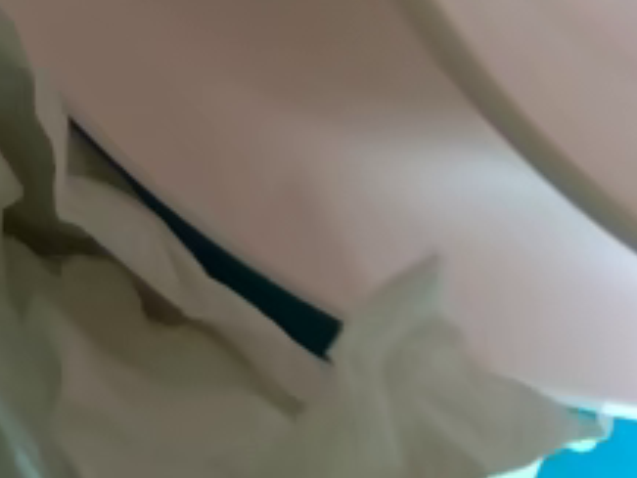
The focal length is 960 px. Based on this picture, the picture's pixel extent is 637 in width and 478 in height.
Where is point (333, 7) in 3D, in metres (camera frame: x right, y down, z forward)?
(0.001, -0.022, 0.090)

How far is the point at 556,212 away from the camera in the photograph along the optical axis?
9.9 cm

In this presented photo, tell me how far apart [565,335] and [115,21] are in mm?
52

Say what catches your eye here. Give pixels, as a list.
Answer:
- crumpled white napkin [10, 338]

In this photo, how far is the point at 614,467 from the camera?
12.9 centimetres

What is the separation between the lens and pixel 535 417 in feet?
0.309

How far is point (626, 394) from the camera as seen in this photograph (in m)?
0.097

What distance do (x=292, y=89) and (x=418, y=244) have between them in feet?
0.063

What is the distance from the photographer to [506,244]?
0.320 feet

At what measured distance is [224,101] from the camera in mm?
88

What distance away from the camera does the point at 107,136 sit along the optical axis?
0.080 metres

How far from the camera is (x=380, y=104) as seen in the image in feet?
0.307

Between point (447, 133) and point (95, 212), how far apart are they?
35 millimetres

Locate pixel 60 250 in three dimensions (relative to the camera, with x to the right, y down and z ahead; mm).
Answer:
(-26, 1, 93)

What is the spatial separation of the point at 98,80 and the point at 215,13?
0.014 m
